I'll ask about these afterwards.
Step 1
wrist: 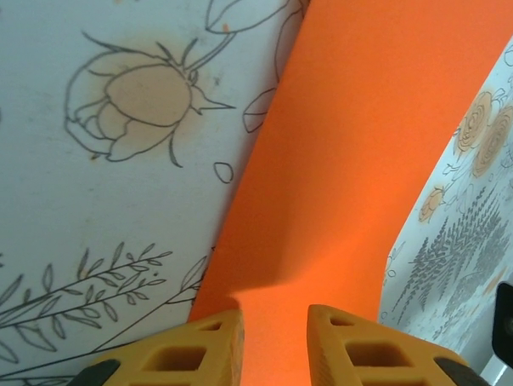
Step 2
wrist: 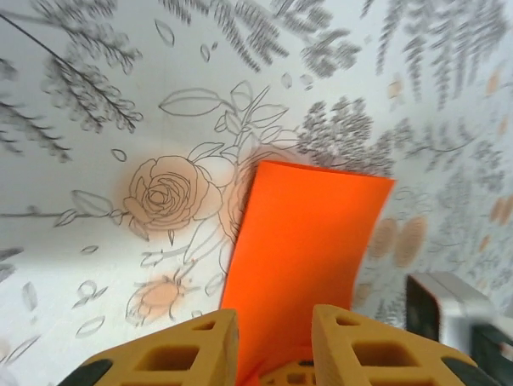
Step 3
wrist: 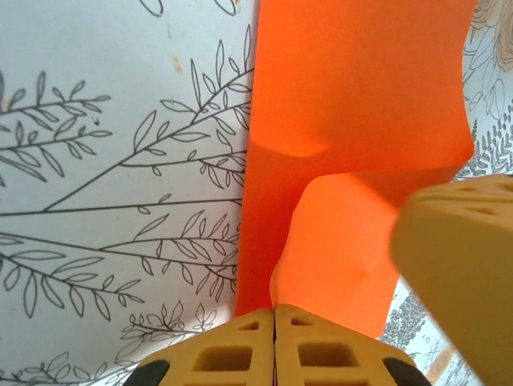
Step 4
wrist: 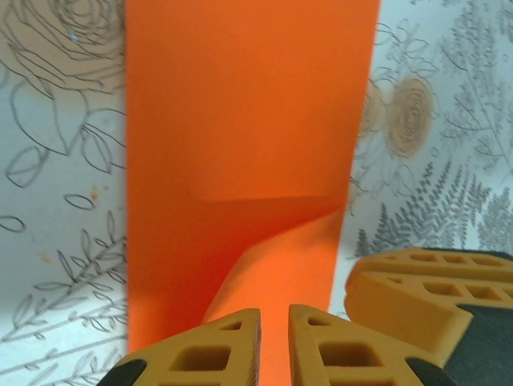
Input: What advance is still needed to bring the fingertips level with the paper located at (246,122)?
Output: Approximately 43 mm.
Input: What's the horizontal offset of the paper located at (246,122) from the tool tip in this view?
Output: Left: 10 mm.
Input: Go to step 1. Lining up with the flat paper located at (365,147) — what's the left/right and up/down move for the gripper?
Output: Right: 26 mm / up: 44 mm.
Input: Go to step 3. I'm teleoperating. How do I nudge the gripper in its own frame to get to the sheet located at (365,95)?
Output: Right: 28 mm / up: 56 mm / forward: 39 mm.
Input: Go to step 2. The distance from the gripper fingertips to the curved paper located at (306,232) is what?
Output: Approximately 67 mm.
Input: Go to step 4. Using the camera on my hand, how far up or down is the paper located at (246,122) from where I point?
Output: Up: 46 mm.
